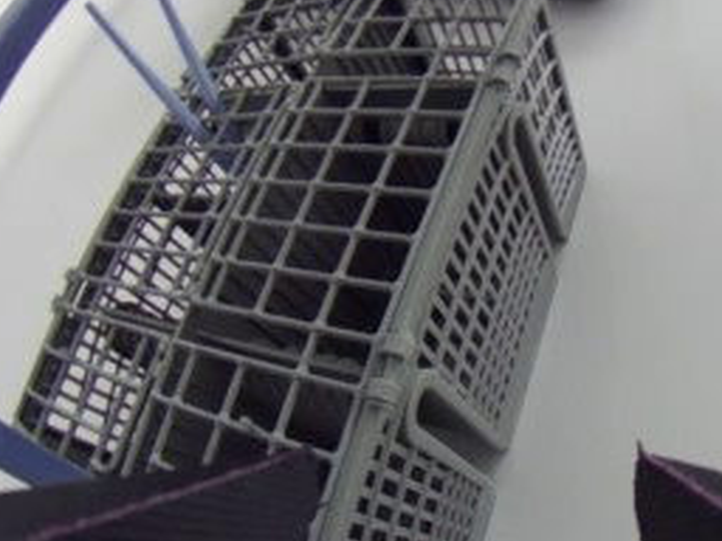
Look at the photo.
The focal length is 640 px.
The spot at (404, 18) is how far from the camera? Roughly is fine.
0.22 m
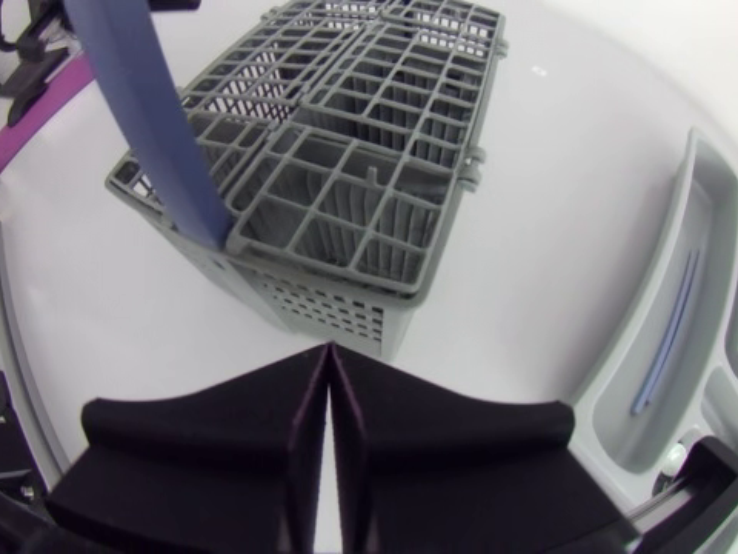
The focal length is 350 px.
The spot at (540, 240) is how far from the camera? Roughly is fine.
0.24 m
